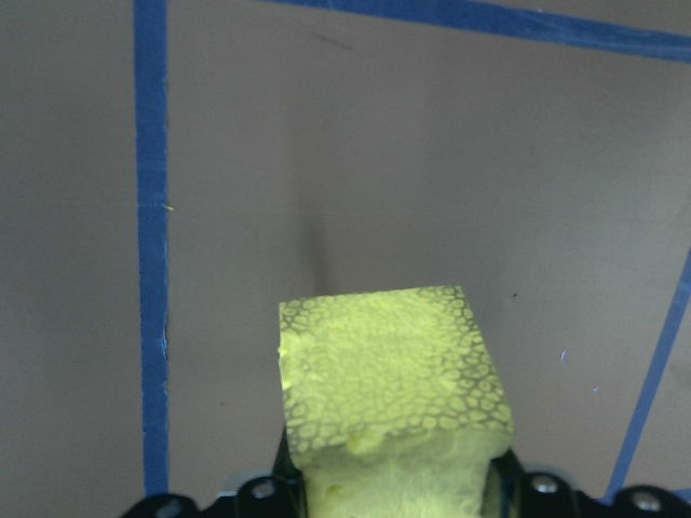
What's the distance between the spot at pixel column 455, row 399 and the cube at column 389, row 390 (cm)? 1.7 centimetres.
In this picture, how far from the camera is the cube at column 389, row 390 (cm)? 13.4 centimetres.
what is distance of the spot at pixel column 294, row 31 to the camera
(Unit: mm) 171 millimetres.
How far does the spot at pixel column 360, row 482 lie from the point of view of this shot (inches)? 4.9 inches.
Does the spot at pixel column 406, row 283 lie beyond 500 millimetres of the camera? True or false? False.
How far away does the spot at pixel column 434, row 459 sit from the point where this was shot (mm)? 125 millimetres.
